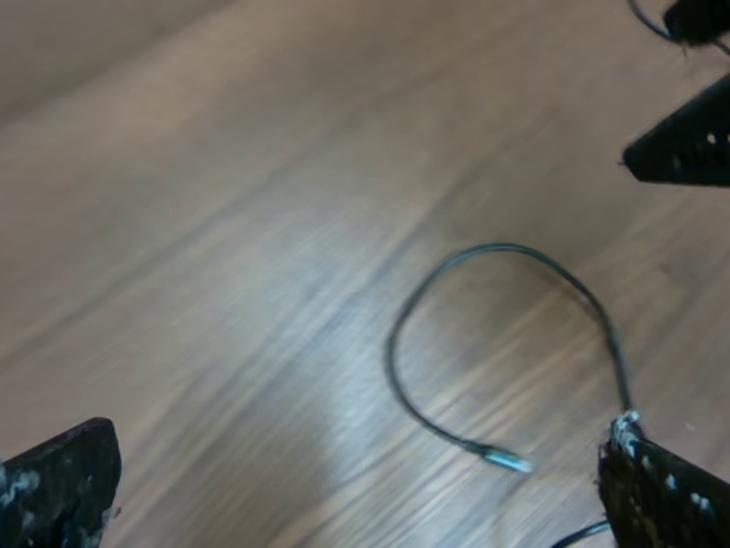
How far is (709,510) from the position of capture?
6.6cm

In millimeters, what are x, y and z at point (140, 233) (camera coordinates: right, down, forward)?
(-169, -30, 372)

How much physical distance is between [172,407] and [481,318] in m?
0.23

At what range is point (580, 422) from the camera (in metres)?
0.36

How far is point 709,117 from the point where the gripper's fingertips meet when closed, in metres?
0.13

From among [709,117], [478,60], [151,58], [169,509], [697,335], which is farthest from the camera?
[478,60]

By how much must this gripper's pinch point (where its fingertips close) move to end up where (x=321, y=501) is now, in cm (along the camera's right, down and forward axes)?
(-2.9, 11.8, 23.4)

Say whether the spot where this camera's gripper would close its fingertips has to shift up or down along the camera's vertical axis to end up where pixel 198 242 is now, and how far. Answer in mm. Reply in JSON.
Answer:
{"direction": "up", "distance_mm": 57}

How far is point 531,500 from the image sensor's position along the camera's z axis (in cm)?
34.0

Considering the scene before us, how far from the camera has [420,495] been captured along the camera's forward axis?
1.099ft

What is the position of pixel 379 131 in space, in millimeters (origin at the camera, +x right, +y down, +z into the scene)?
(12, -119, 415)

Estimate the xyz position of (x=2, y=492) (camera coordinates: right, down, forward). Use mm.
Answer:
(-49, 29, 66)

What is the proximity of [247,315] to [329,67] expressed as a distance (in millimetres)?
227

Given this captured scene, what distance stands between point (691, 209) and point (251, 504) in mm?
421

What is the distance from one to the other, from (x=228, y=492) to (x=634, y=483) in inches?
11.75

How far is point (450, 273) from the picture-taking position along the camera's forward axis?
38.3 cm

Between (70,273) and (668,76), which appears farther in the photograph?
(668,76)

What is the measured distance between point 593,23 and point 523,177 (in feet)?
0.62

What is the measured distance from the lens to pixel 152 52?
41.9 cm

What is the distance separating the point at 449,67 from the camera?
0.44 meters

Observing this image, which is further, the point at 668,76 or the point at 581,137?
the point at 668,76

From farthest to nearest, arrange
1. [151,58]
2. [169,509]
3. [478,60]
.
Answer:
[478,60] → [151,58] → [169,509]

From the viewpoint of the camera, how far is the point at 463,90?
43.3cm

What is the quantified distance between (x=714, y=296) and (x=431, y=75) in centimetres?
30.0

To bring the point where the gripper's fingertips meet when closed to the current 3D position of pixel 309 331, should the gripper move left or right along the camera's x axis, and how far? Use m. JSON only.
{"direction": "left", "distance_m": 0.040}

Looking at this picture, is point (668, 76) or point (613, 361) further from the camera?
point (668, 76)

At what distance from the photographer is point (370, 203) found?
1.295 feet
